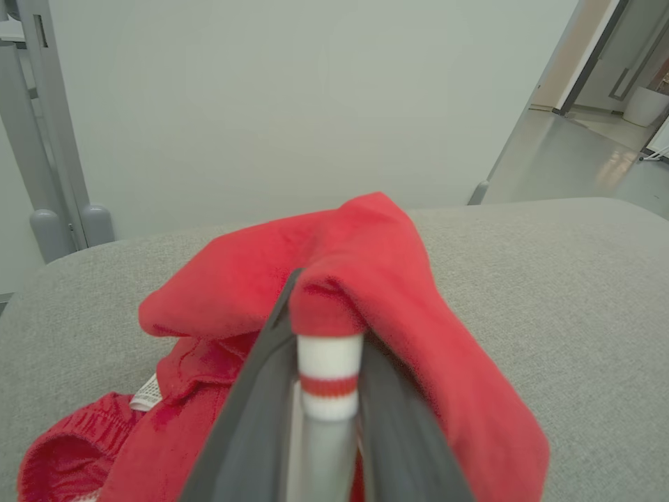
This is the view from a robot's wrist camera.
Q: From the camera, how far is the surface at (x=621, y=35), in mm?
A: 3271 millimetres
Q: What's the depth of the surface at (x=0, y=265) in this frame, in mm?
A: 507 millimetres
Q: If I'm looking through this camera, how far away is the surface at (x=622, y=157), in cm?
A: 270.4 centimetres
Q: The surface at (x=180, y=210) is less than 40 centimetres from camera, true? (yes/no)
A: No
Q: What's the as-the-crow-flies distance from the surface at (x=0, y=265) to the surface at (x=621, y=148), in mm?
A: 3890 millimetres
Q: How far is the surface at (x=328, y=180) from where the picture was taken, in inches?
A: 28.6 inches
